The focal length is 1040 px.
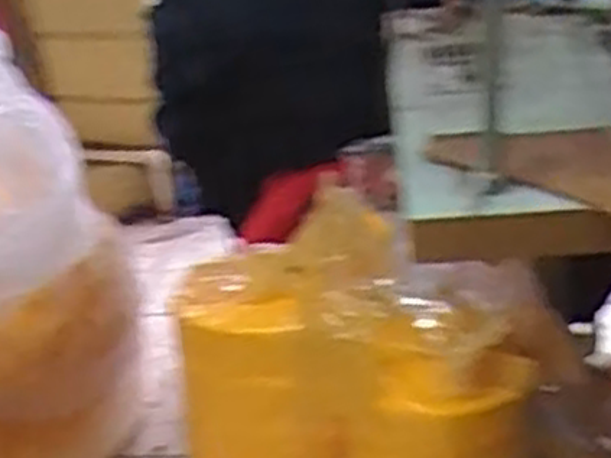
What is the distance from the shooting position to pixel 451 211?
2.522ft

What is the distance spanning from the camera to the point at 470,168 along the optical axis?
2.646ft

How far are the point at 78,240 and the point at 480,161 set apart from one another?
0.515m

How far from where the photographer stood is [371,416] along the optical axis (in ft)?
2.654

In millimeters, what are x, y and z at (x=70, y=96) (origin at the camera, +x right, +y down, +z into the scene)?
(-563, -317, 2497)

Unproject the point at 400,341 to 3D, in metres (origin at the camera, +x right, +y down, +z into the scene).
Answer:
(0.074, 0.088, 0.810)

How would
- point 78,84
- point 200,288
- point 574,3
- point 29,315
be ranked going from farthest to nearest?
point 78,84 → point 29,315 → point 574,3 → point 200,288

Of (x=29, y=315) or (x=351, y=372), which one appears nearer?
(x=351, y=372)

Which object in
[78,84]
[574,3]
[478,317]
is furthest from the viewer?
[78,84]

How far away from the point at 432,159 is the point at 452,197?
0.237 feet

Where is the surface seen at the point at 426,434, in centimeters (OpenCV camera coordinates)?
(9.3, 15.6, 79.2)

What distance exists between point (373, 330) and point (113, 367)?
2.325 feet

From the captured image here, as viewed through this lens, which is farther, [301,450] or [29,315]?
[29,315]

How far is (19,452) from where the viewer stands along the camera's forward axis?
141.8 centimetres

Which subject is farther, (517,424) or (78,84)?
(78,84)

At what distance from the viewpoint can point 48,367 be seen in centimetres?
135.5

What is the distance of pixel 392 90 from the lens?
949 mm

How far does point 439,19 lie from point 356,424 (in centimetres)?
54.4

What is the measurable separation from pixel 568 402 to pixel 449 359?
0.642 ft

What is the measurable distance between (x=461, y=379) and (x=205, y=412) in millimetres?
225

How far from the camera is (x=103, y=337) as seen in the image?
4.618ft

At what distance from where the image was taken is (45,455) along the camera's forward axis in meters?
1.436

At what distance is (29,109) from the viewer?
1.280 metres
